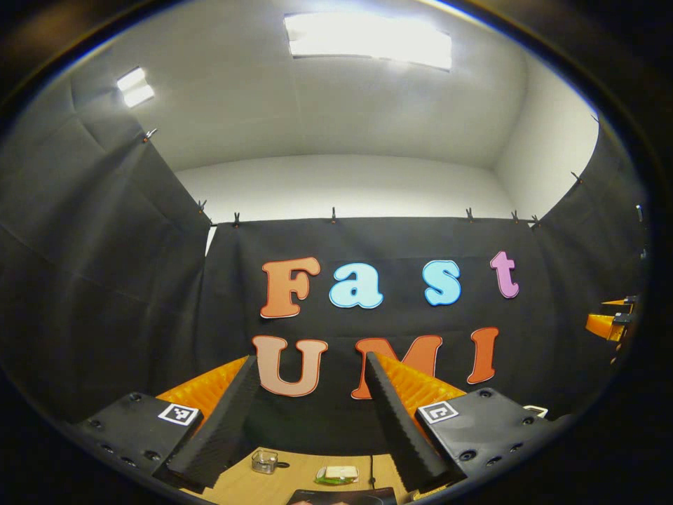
The z-distance from the camera to the spot at (254, 247) is 104.1 centimetres.
The real-world distance between the spot at (227, 273) and the spot at (327, 367) is approximately 66.3 centimetres.
The direct distance between the spot at (254, 247) and the spot at (127, 229) works out to 61.7 centimetres.
Given the spot at (227, 273) and the spot at (127, 229), the farther one from the lens is the spot at (227, 273).
The camera sees the spot at (225, 395) at a depth of 8.2 centimetres.
Of the spot at (351, 339) and the spot at (213, 278), the lower depth value goes to the spot at (351, 339).
The distance between the camera and the spot at (327, 367) comes out to 74.9 centimetres.
The distance separating the spot at (213, 278) and the spot at (351, 339) is roughly 71.2 centimetres.
